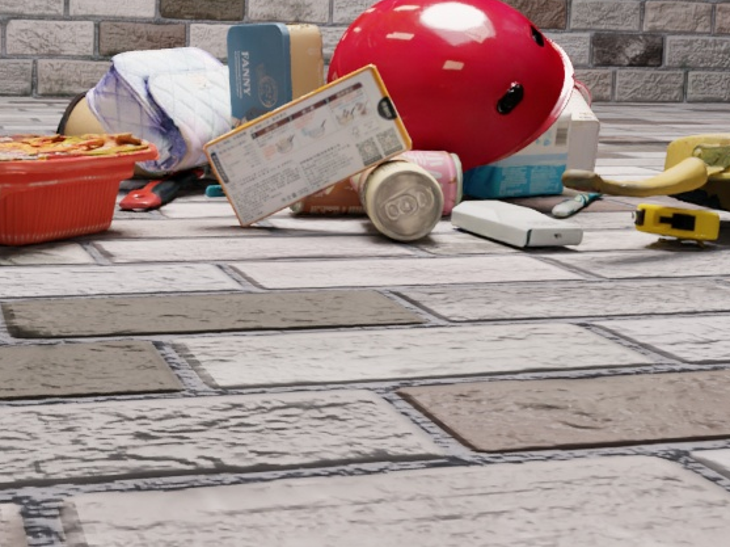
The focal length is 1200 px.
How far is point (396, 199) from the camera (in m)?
0.939
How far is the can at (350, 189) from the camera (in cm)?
105.9
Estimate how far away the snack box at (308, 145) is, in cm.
96.8
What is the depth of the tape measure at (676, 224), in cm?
93.2
